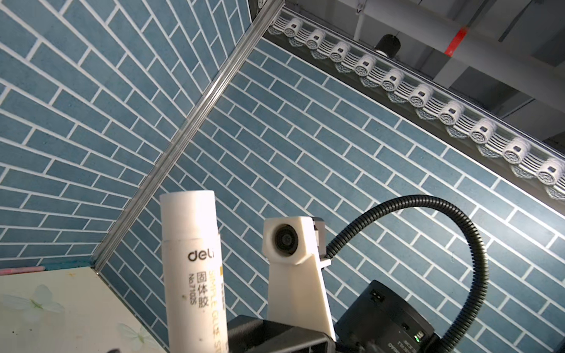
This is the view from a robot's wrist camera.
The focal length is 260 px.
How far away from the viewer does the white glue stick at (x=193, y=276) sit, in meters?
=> About 0.096 meters.
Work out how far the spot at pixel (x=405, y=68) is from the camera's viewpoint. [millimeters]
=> Roughly 792 millimeters from the viewpoint.
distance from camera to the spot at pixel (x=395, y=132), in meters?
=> Approximately 0.749 meters.
